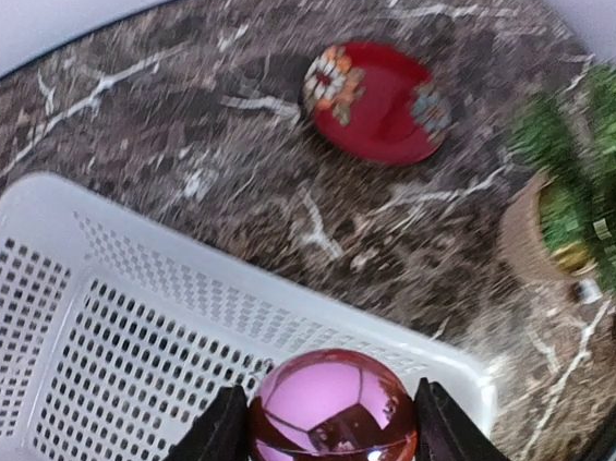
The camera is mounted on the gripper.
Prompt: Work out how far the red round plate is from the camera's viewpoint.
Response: 37.7 cm

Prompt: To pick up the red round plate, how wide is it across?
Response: 15.5 cm

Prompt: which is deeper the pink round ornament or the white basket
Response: the white basket

